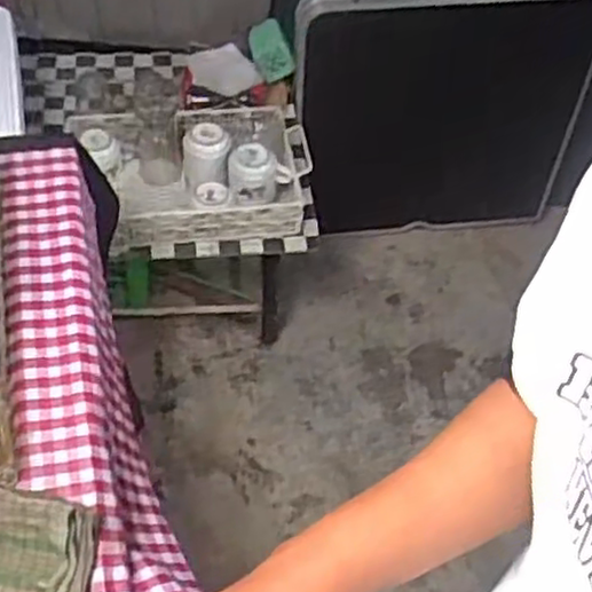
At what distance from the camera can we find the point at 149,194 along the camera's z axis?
1495 mm

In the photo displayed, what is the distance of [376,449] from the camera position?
1.703 metres

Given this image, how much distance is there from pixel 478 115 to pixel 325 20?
50.7 cm

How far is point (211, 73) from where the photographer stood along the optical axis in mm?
1593

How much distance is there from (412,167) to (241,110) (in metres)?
0.586

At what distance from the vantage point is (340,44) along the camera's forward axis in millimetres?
1642

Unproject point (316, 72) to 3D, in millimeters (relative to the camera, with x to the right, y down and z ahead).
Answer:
(42, -452, 1679)

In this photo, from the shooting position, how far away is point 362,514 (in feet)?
1.417

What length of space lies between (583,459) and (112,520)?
21.91 inches

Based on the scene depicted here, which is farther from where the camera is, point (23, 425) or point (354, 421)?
point (354, 421)

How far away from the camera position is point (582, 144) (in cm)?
191.6

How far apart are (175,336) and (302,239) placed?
51.8 cm

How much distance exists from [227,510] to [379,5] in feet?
3.344

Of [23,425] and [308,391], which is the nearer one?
[23,425]

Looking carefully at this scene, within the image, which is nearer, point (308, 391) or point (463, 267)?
point (308, 391)

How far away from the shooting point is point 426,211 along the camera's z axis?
2095 mm

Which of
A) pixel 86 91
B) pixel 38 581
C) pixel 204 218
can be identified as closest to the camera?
pixel 38 581

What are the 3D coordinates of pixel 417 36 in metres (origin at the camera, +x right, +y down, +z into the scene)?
(0.245, -0.524, 1.678)

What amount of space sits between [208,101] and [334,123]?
36.5 cm

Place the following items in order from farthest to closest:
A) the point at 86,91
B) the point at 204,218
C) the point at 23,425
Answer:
the point at 86,91 → the point at 204,218 → the point at 23,425

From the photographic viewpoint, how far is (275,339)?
6.123 feet

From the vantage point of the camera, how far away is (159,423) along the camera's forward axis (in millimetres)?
1713

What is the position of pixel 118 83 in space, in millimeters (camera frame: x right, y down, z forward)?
(-369, -442, 1715)
